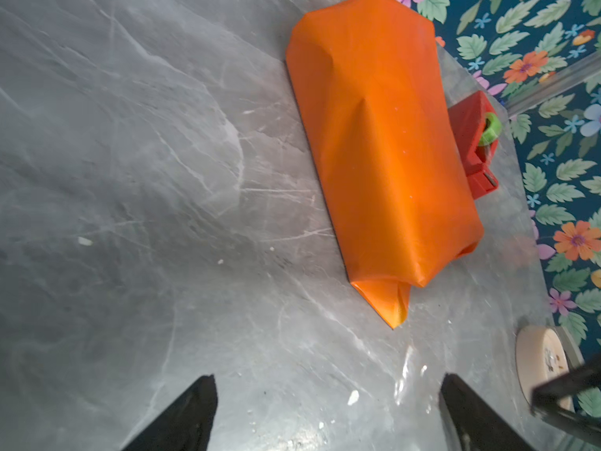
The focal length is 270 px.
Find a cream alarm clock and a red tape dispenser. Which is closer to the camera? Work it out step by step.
Cream alarm clock: pixel (542, 360), depth ≈ 41.7 cm
Red tape dispenser: pixel (473, 143), depth ≈ 36.7 cm
Comparison: 36.7 < 41.7
Closer: red tape dispenser
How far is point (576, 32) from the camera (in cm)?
56.2
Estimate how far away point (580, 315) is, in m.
0.623
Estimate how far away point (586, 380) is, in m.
0.152
